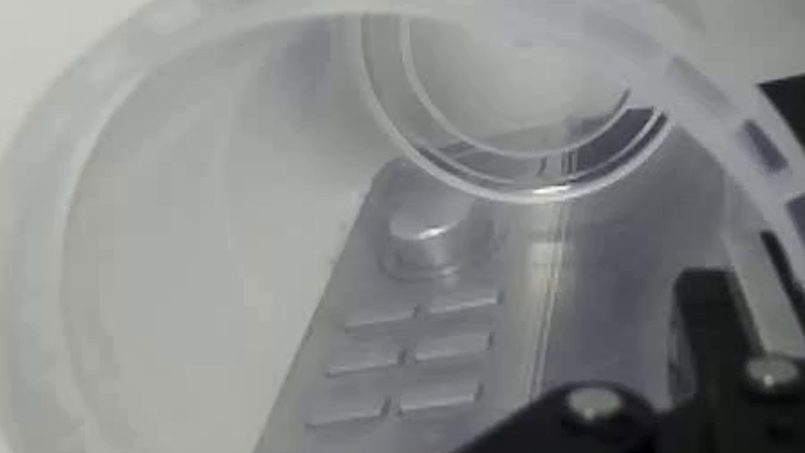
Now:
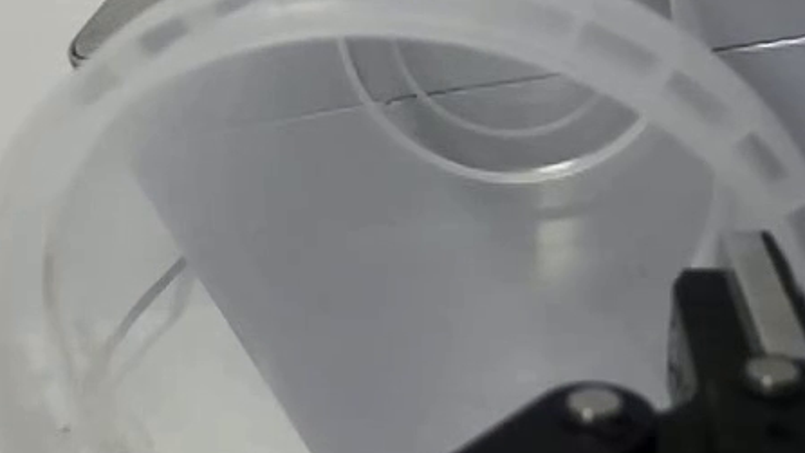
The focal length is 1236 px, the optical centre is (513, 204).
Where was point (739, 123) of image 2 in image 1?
moved
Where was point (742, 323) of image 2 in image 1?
on the gripper
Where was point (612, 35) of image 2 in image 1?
moved
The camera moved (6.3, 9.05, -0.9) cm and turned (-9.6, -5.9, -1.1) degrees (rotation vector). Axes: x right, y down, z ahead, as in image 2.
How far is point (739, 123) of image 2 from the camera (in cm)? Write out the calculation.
Match in image 1: it moved, so can't triangulate
Depth ≈ 15.6 cm
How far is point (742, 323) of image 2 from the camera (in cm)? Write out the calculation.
Match in image 1: it moves with the camera, so can't triangulate
Depth ≈ 14.5 cm
